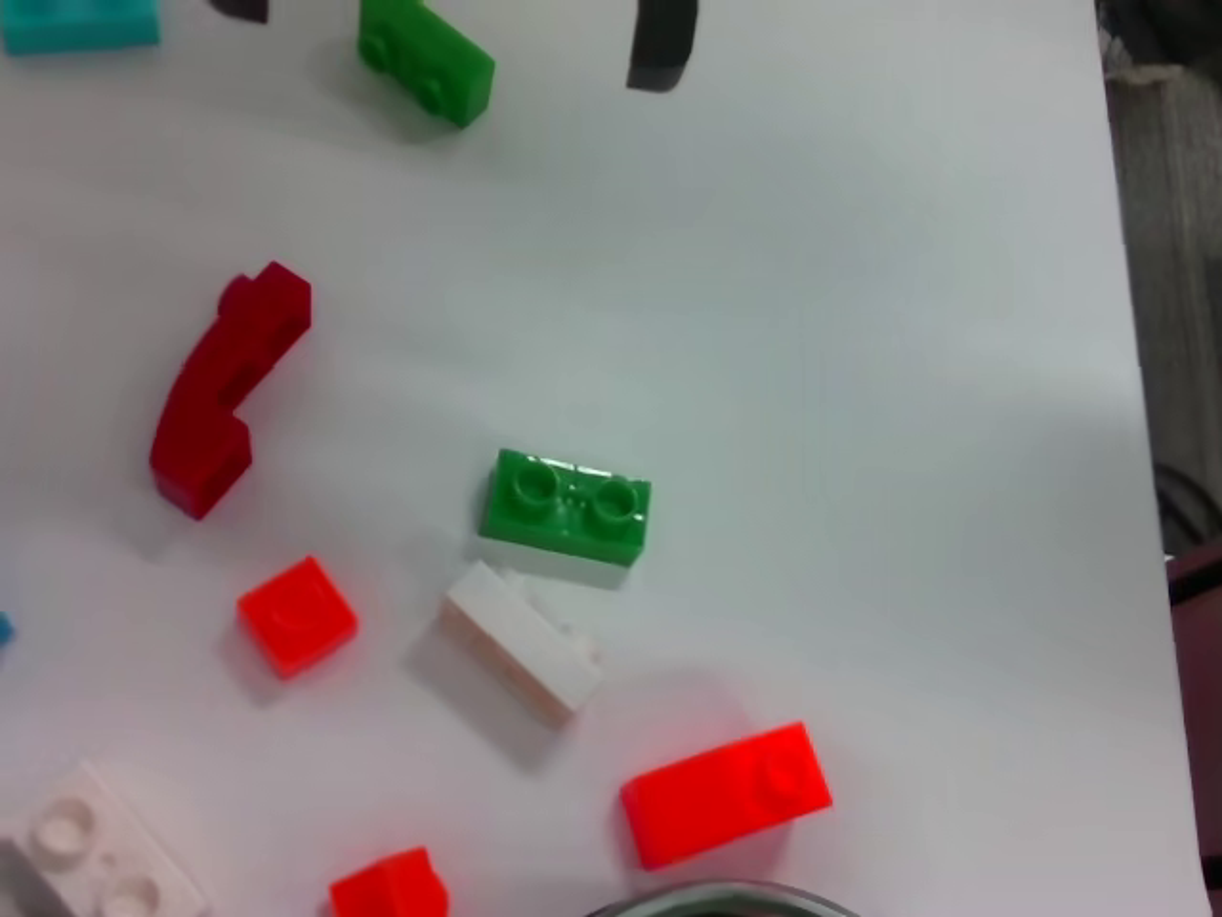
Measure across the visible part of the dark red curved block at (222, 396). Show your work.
Actual span ≈ 5.0 cm
Endpoints: (176, 504), (280, 264)
Apparent span = sqrt((280 - 176)^2 + (504 - 264)^2) = 262 px
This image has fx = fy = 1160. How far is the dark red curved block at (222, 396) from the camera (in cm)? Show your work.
Distance from the camera = focal length * actual span / apparent span = 1160 * 5.0 / 262 = 22.1 cm
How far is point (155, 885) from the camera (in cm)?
18.2
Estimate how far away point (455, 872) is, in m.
0.202
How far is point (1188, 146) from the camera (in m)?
1.450
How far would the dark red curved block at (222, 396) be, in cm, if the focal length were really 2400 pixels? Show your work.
Distance from the camera = focal length * actual span / apparent span = 2400 * 5.0 / 262 = 45.8 cm
